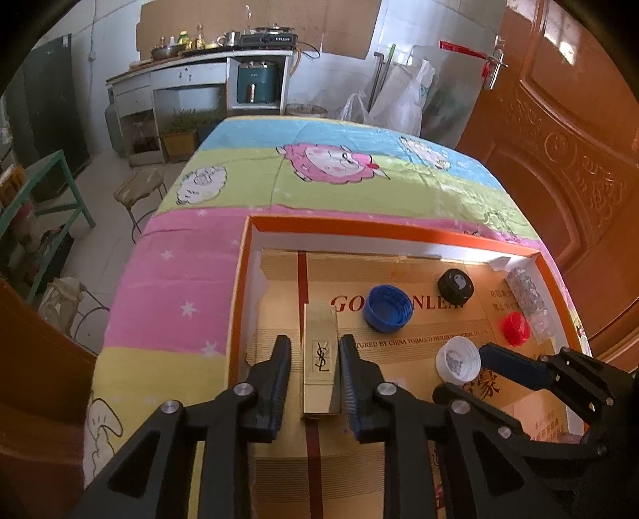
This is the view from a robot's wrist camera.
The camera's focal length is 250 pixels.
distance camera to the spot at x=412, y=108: 94.6 cm
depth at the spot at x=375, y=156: 30.0 cm
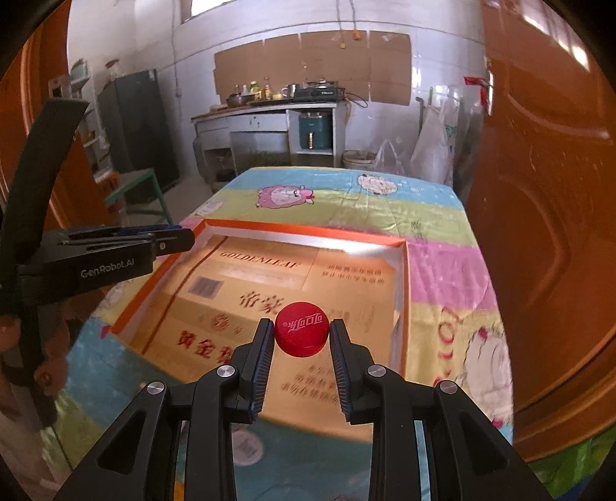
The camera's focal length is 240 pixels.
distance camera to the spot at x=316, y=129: 150.2 cm
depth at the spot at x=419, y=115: 146.3 cm
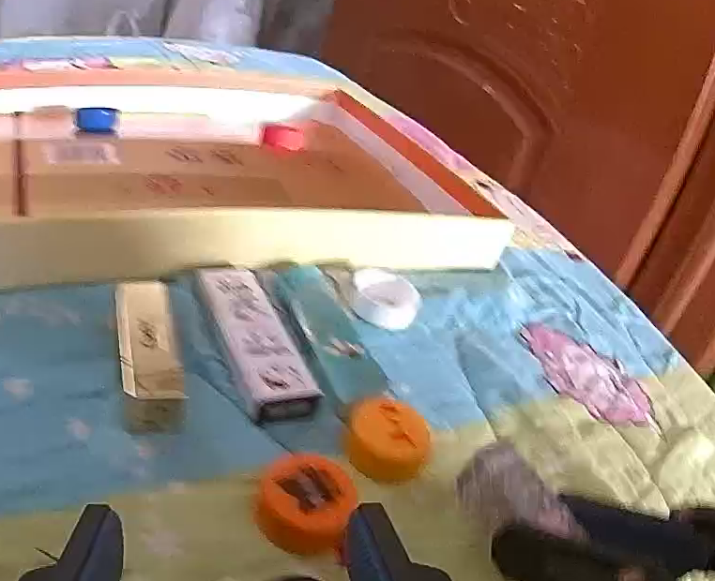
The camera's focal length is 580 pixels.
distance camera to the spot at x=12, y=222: 18.8 cm
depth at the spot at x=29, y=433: 15.2 cm
